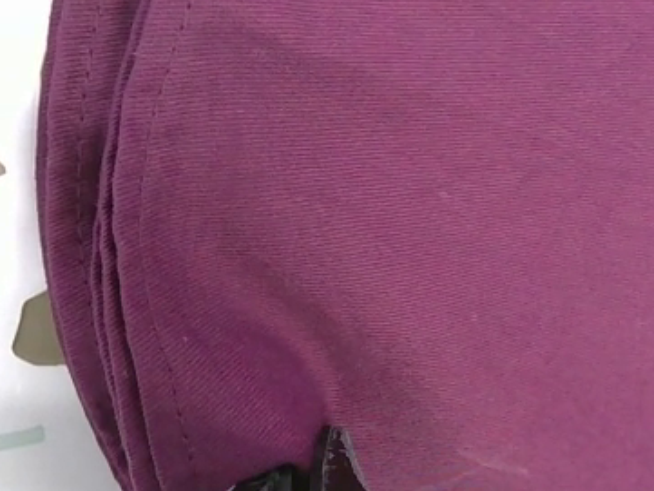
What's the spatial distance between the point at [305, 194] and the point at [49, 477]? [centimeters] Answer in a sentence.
Going straight from the point at [305, 194] to the point at [49, 477] covers 7.3cm.
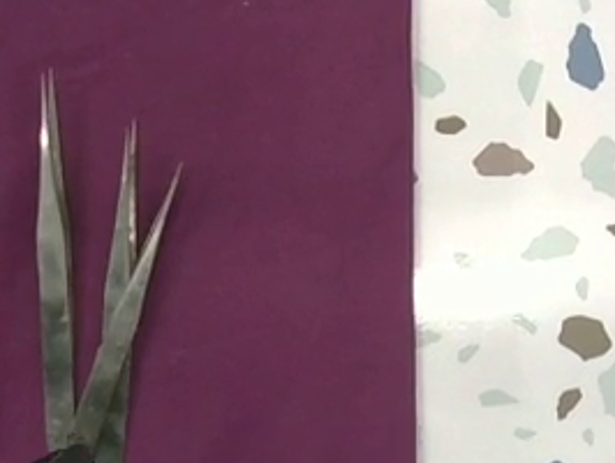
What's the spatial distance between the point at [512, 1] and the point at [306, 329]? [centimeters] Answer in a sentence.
Going straight from the point at [512, 1] to the point at [306, 329] covers 13.1cm.
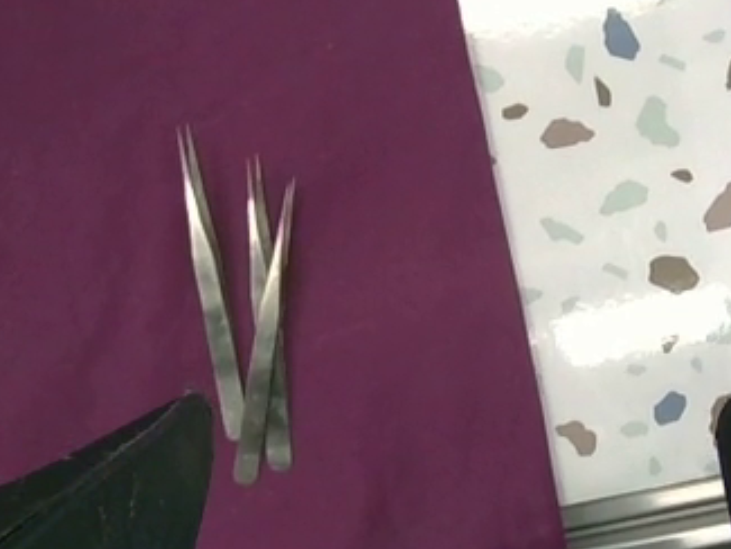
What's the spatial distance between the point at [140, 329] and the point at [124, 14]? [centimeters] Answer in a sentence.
Going straight from the point at [140, 329] to the point at [124, 14] covers 12.6cm.
